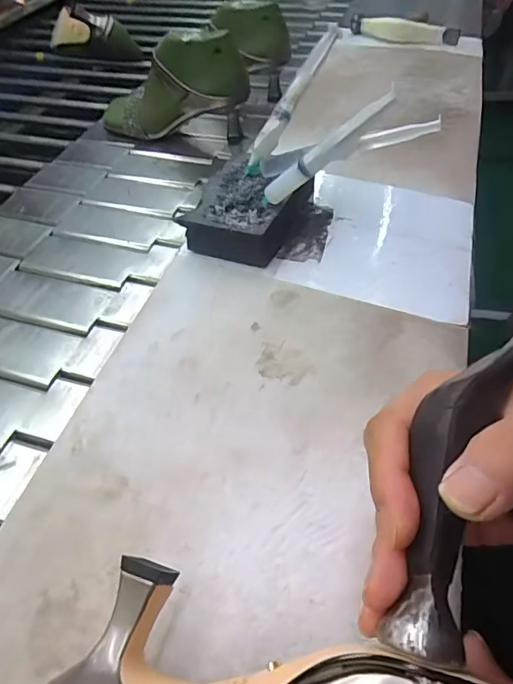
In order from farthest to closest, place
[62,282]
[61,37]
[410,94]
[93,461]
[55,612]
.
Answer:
[61,37] → [410,94] → [62,282] → [93,461] → [55,612]

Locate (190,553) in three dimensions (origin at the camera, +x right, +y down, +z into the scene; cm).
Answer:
(-3.6, 11.5, 25.5)

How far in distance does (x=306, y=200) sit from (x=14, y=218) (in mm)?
358

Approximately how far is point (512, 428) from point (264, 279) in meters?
0.257

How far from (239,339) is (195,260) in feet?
0.339

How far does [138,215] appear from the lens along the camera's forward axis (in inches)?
22.39

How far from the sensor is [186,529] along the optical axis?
263 mm

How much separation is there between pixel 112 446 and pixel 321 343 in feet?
0.528

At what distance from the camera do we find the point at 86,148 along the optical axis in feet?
2.283

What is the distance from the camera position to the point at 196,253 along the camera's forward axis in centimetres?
42.3

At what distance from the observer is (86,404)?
324 millimetres

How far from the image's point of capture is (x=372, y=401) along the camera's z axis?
1.034 ft

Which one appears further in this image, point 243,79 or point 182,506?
point 243,79

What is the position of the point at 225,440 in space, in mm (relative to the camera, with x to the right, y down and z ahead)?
(-19, 63, 299)

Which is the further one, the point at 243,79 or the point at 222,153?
the point at 222,153

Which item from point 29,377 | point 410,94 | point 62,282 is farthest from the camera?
point 410,94

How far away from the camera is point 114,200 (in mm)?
595

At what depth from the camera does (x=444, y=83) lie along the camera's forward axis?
2.120 ft

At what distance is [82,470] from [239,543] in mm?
106

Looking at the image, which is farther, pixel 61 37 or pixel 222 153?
pixel 61 37

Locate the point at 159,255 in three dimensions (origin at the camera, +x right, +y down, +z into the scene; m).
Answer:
(-0.104, -0.092, 0.515)

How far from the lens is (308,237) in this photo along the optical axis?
0.429m

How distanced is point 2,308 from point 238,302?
0.253 meters
